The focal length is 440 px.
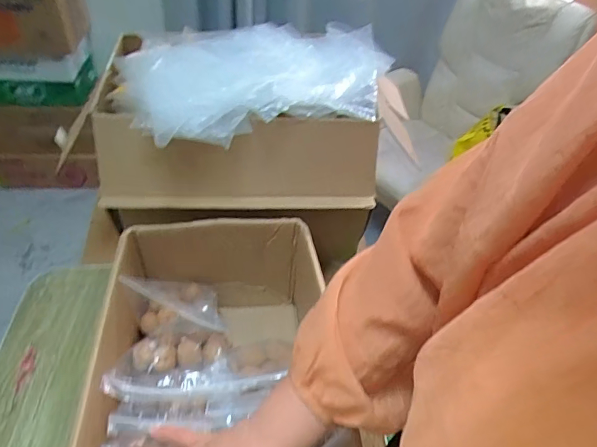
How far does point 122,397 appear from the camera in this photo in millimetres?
456

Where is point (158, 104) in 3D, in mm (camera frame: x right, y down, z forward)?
(-174, -148, 551)

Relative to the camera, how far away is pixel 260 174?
0.611 meters

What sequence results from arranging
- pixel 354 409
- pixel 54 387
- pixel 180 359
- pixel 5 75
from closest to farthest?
pixel 354 409
pixel 180 359
pixel 54 387
pixel 5 75

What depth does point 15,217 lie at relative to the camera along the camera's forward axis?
1610 millimetres

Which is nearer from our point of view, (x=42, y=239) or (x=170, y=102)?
(x=170, y=102)

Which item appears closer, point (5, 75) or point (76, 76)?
point (5, 75)

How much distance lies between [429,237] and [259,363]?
32.8 cm

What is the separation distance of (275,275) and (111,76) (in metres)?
0.387

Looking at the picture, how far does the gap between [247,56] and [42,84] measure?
111.3 centimetres

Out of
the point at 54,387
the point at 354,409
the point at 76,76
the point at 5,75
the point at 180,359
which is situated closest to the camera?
the point at 354,409

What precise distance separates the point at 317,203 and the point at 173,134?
0.222m

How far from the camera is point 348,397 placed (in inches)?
13.85

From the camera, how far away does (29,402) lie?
58.6cm

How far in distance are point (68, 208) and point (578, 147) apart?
173.2 cm

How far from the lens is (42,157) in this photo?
1.660m

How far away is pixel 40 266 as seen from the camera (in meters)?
1.596

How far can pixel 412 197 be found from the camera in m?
0.369

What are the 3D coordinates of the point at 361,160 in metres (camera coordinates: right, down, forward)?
(0.092, -0.091, 0.641)

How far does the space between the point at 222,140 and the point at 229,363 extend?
0.278 meters

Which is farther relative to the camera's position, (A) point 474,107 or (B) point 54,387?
(A) point 474,107

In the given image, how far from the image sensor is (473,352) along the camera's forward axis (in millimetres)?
234

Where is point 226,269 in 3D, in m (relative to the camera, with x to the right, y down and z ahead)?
(-0.108, 0.070, 0.665)
